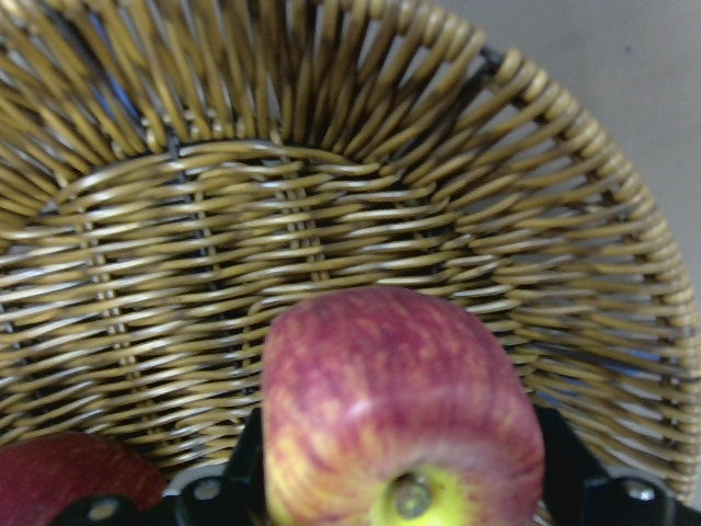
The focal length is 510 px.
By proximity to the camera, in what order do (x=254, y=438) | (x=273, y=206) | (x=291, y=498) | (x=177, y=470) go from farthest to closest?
(x=177, y=470) > (x=273, y=206) > (x=254, y=438) > (x=291, y=498)

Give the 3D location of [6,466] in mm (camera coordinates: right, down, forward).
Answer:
(-90, 52, 129)

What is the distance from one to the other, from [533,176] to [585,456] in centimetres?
6.7

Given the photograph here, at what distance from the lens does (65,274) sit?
15.2 centimetres

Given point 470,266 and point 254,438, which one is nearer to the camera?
point 254,438

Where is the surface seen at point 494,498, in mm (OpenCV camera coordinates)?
(28, 48, 105)

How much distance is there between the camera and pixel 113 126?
13.1cm

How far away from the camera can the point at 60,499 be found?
4.86 inches

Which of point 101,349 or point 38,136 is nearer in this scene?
point 38,136

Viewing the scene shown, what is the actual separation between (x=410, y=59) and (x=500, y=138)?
29 millimetres

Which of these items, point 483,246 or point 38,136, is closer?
point 38,136

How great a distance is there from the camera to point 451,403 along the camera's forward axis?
0.318ft

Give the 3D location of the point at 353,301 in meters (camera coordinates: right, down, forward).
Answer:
(-0.002, 0.009, 0.120)

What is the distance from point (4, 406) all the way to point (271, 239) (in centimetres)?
10.2

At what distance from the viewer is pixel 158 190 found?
5.71 inches

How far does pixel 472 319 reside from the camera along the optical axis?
0.396 feet

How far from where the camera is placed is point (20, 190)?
0.453ft

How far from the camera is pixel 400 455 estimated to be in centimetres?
9.6

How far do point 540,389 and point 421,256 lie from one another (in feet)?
0.20

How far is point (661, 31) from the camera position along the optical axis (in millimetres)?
142

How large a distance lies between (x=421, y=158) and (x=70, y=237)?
0.339 feet

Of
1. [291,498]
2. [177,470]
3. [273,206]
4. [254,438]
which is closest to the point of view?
[291,498]

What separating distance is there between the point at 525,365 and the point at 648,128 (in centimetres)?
8.1
